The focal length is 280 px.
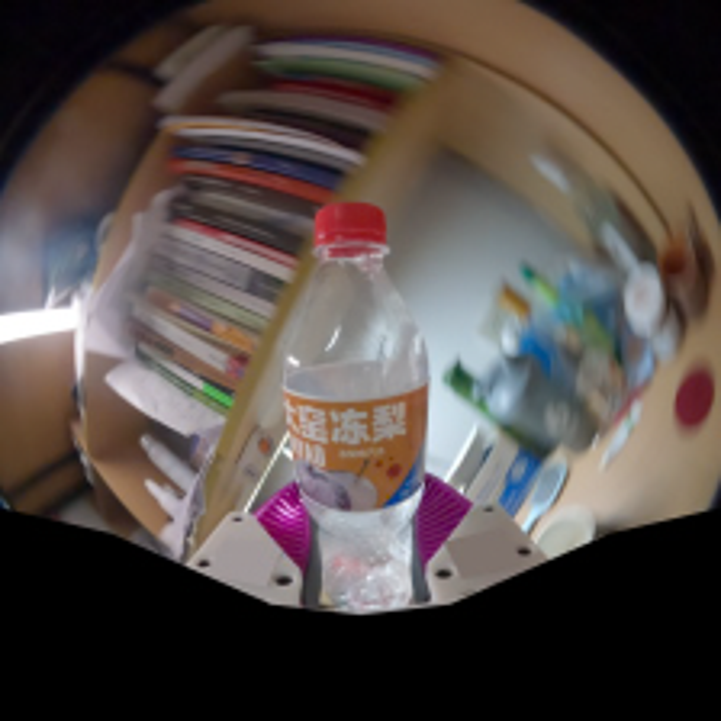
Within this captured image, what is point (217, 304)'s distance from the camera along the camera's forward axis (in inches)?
12.22

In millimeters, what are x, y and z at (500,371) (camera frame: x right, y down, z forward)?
(182, 17, 340)

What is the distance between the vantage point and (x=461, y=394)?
43.3 centimetres

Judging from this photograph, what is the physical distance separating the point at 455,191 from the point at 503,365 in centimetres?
44.6

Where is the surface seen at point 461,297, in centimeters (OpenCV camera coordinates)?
(22.4, -13.8, 59.5)

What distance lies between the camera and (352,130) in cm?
22.7

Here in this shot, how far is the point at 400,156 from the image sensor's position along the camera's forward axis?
0.909 feet

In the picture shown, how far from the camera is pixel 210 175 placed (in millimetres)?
278

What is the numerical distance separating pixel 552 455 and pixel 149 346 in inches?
27.74

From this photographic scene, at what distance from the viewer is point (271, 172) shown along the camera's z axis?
0.816 feet

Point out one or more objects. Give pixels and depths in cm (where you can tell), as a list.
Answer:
- wooden bookshelf [294, 294]: 25.0 cm
- clear plastic water bottle [355, 387]
- red cap [352, 226]

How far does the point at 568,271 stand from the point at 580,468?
1.025 ft

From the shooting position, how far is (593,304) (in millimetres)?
327

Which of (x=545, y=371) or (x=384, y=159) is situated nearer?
(x=384, y=159)

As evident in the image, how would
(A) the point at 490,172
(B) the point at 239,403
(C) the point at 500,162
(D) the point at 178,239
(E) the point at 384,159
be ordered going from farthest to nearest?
(A) the point at 490,172, (C) the point at 500,162, (D) the point at 178,239, (B) the point at 239,403, (E) the point at 384,159

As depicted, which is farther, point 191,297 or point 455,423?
point 455,423

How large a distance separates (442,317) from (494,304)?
0.13 m

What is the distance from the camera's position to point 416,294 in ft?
2.00
